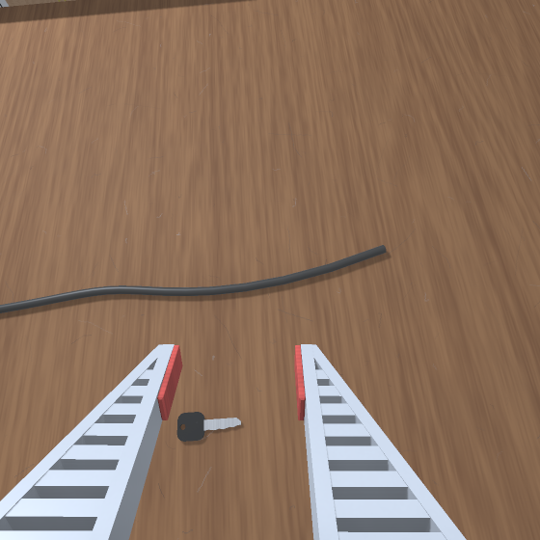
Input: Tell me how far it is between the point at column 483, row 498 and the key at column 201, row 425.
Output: roughly 188 mm
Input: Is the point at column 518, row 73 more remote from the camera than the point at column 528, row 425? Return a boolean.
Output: true
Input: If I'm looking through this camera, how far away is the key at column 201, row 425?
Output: roughly 272 mm
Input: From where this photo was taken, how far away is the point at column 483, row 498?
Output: roughly 250 mm
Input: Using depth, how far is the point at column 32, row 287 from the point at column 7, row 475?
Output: roughly 137 mm
